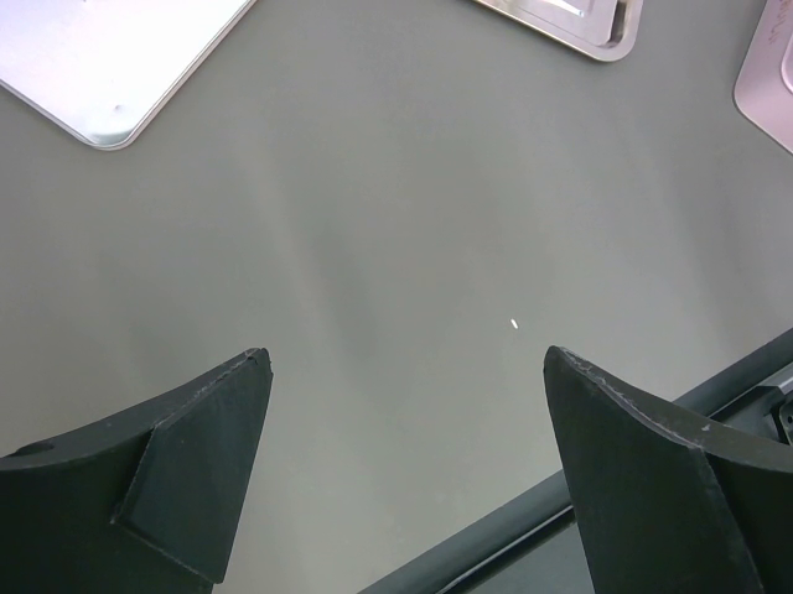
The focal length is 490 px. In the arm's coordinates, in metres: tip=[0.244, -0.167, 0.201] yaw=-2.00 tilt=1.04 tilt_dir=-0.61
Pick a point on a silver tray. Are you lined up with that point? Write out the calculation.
Silver tray: at (97, 64)
Where the gripper would land if it went straight down: (328, 362)
Offset right in the image ≈ -0.151 m
Offset up in the image ≈ 0.184 m
Image right, in the arm's axes = (cos(yaw), sin(yaw)) = (cos(-2.00), sin(-2.00)) = (-0.416, -0.909)
Image up, in the arm's axes = (-sin(yaw), cos(yaw)) = (0.909, -0.416)
Move = offset right × image right + offset up × image up = -0.151 × (-0.416, -0.909) + 0.184 × (0.909, -0.416) = (0.230, 0.061) m
New position = tip + move = (0.244, -0.167) + (0.230, 0.061) = (0.474, -0.106) m
Distance to move = √(0.230² + 0.061²) = 0.238 m
Lined up (within 0.02 m)? 0.238 ≥ 0.02, so no
